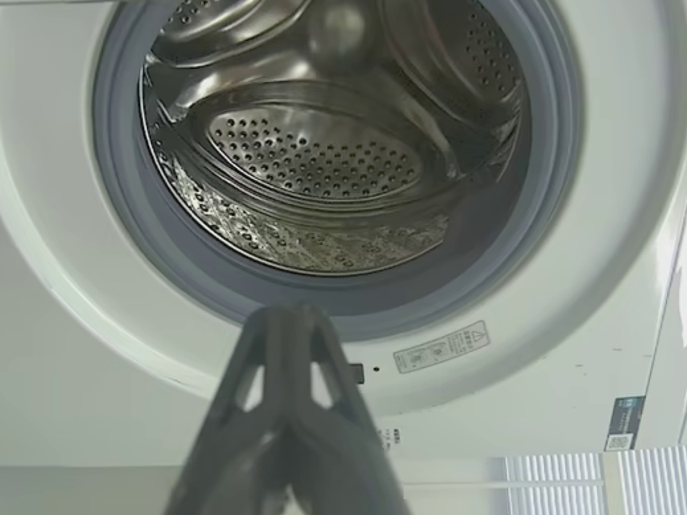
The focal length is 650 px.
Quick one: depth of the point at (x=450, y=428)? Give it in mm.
Roughly 586 mm

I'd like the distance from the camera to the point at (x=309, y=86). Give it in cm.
Roughly 81.9 cm

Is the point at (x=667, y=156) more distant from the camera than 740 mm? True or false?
False

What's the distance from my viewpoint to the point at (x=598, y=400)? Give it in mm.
Roughly 569 mm

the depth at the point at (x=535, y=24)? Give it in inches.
Roughly 16.6 in

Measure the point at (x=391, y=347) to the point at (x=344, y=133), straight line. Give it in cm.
Roughly 37.4 cm

